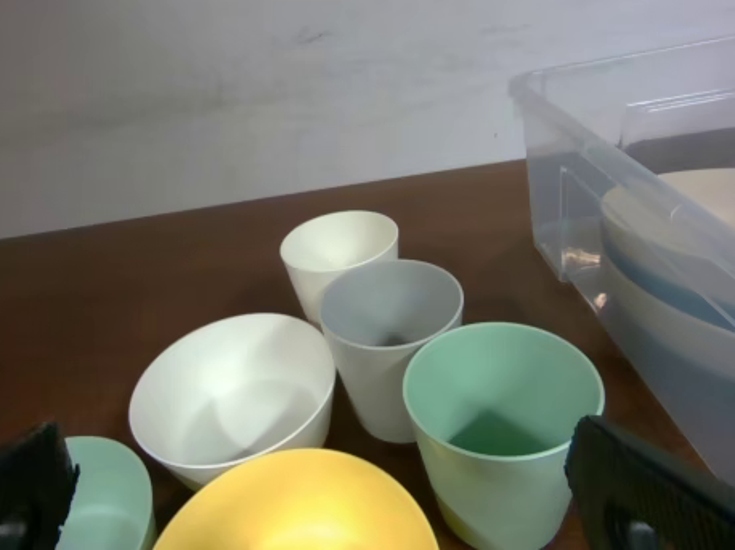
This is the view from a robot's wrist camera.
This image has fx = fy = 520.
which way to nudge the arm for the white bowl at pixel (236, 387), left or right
Left
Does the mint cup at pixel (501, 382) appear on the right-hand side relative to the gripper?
Yes
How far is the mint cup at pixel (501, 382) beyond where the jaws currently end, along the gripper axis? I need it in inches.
5.2 in
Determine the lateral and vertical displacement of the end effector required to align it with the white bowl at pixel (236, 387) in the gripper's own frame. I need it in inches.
Left: 2.4 in, then down: 6.3 in
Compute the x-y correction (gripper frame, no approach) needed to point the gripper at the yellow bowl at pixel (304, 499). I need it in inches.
Left: 0.4 in, then down: 5.4 in
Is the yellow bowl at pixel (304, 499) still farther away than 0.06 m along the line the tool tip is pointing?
Yes
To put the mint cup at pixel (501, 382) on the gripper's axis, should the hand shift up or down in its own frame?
Down
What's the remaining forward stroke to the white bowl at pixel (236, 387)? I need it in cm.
21.1 cm
